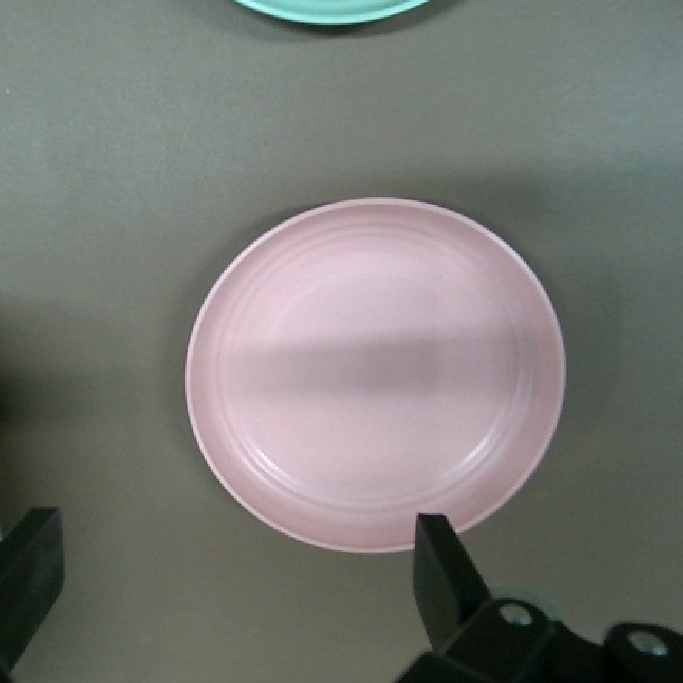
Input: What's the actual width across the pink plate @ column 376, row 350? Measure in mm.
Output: The physical width of the pink plate @ column 376, row 350 comes out to 200mm.
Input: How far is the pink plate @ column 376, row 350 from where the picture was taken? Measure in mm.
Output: The distance between the camera and the pink plate @ column 376, row 350 comes out to 333mm.
